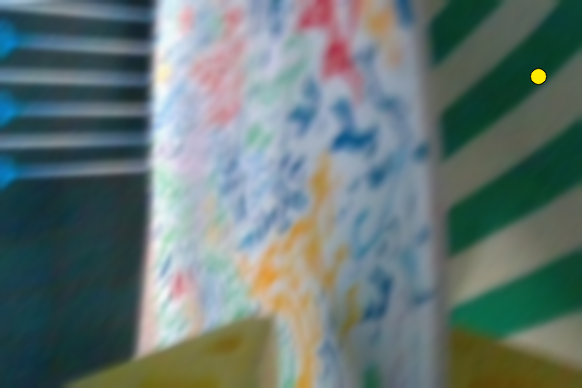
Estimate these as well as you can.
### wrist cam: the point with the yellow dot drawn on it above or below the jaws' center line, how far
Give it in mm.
up by 37 millimetres

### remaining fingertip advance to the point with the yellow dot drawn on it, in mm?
29 millimetres

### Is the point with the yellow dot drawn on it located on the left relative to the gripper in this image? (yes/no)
no

